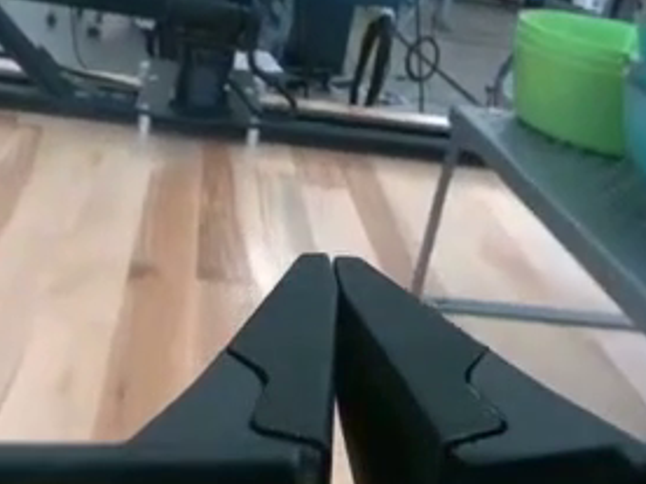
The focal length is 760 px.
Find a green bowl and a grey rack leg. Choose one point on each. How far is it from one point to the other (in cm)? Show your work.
Green bowl: at (569, 90), depth ≈ 40.2 cm
Grey rack leg: at (455, 150), depth ≈ 46.0 cm
Difference in the image plane ≈ 5.6 cm
Depth difference = 46.0 − 40.2 = 5.8 cm
Distance = √(difference in the image plane² + depth difference²) = √(5.6² + 5.8²) = 8.1 cm
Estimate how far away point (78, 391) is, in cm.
37.2
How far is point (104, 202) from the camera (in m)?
0.577
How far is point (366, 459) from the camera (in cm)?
8.5
